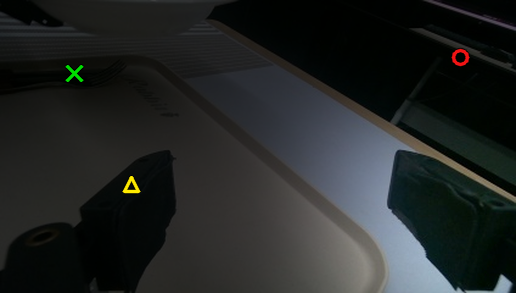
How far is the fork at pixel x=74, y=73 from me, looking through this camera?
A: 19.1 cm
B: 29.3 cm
B: 29.3 cm

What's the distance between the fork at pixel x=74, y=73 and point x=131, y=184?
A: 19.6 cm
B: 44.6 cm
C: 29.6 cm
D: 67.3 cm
C: 29.6 cm

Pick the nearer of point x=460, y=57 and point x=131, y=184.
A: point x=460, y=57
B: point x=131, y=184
B: point x=131, y=184

